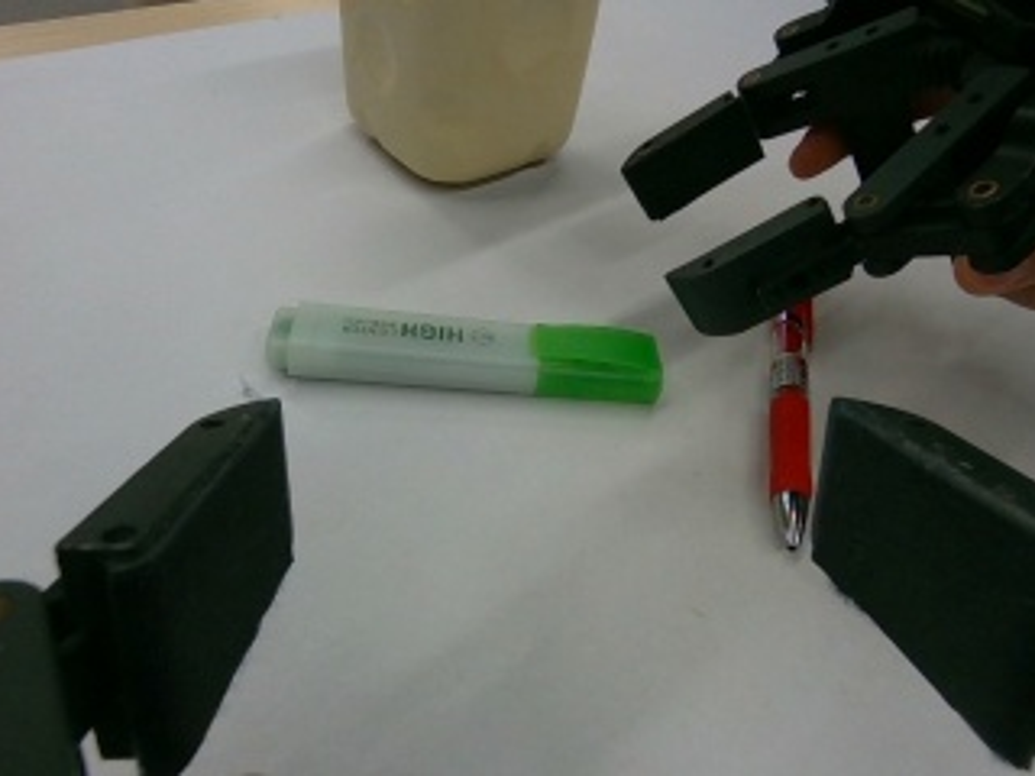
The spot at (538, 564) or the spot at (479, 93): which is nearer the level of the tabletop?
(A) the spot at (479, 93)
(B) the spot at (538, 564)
B
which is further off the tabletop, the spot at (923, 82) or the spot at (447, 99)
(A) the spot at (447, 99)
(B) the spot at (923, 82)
B
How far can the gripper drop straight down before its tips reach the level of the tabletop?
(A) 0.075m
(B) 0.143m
A
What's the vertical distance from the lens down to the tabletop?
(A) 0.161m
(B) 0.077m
A
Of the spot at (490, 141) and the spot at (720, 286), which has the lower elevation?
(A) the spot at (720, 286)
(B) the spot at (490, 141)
B
